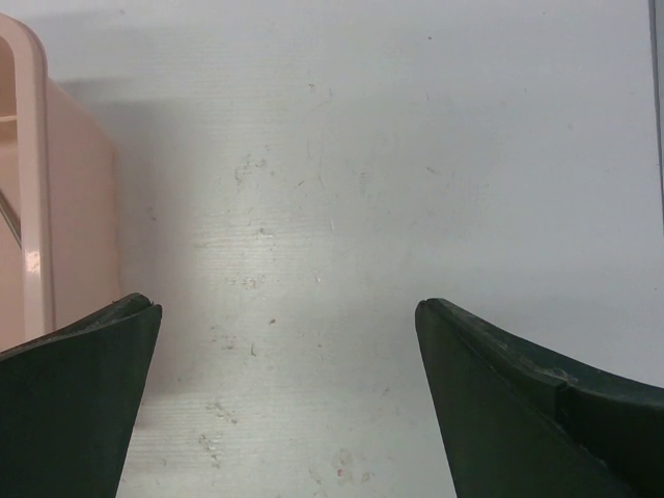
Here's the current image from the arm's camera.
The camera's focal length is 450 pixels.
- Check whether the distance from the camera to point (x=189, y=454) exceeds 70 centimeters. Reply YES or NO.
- NO.
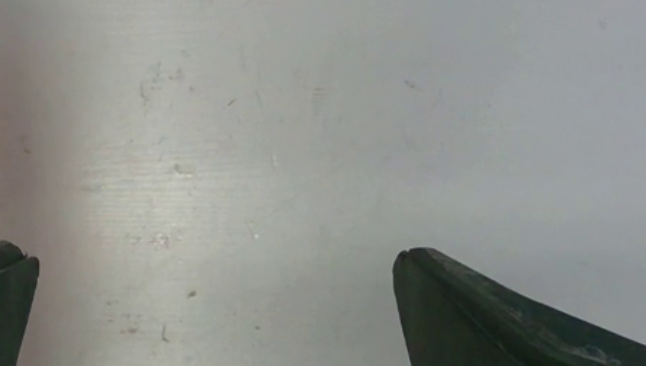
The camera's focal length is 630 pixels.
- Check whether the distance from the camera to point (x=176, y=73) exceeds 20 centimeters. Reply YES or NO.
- YES.
